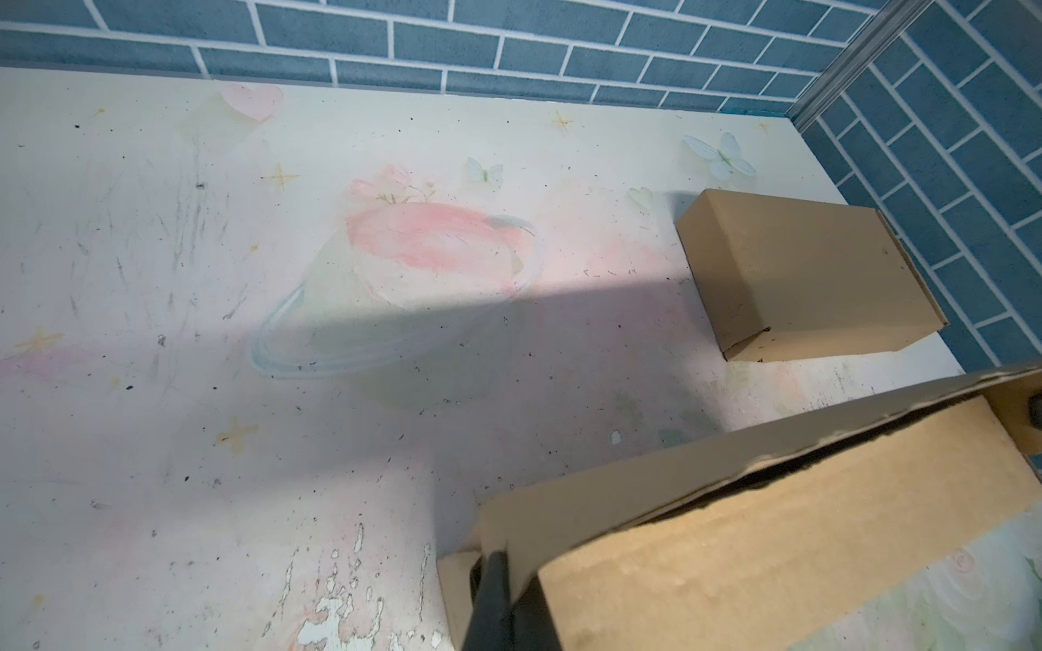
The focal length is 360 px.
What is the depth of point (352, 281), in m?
0.312
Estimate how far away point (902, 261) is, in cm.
44.9
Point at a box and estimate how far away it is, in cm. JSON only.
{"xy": [808, 281], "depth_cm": 38.5}
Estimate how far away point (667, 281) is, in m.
0.407
